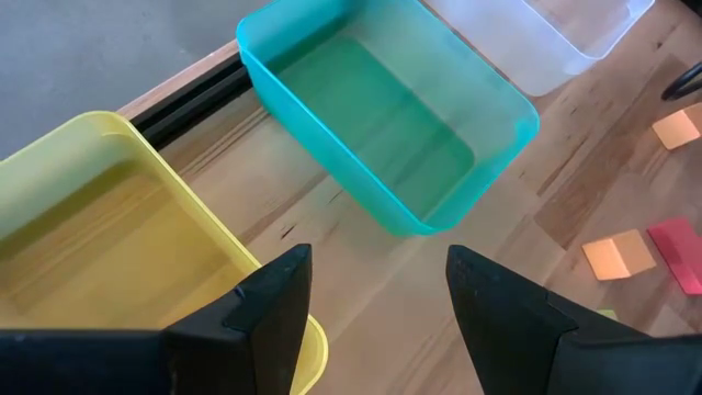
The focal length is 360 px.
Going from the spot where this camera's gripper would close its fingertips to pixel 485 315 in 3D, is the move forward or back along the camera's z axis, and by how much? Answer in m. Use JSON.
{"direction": "back", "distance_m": 0.026}

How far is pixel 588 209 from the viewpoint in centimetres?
30.8

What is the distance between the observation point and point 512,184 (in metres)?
0.301

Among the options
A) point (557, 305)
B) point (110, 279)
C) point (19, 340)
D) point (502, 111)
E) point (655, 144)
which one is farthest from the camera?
point (655, 144)

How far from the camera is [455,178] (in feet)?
0.961

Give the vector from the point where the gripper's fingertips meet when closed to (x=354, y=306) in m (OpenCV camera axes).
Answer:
(-0.009, 0.055, 0.138)

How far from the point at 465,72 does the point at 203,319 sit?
0.855ft

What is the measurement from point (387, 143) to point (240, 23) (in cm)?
13.7

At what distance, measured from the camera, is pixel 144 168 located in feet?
0.793

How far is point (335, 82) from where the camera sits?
299 millimetres

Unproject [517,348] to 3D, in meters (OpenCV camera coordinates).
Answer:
(0.033, 0.030, 0.071)

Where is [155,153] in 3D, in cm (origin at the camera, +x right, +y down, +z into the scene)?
(-10.5, -2.5, 18.8)

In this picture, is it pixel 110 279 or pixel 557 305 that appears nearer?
pixel 557 305

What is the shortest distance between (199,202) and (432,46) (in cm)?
20.4

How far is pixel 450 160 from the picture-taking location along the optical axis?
297 mm

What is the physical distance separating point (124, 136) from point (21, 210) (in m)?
0.071

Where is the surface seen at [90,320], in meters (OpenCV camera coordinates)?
(-0.161, 0.074, 0.215)

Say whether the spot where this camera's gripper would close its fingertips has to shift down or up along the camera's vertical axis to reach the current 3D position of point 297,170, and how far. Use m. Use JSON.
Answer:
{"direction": "up", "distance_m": 0.042}

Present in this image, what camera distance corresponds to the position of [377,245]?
26.4 centimetres

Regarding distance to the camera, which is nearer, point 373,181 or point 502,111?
point 373,181

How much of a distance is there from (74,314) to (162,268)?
5.5cm

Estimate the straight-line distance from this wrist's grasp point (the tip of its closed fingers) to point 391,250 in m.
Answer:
0.157

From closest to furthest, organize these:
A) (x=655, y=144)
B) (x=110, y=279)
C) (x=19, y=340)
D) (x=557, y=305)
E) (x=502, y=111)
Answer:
(x=19, y=340) < (x=557, y=305) < (x=110, y=279) < (x=502, y=111) < (x=655, y=144)

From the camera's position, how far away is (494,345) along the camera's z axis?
80 mm

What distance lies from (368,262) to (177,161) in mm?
156

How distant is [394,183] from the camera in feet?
0.923

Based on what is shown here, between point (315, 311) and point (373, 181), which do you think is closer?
point (373, 181)
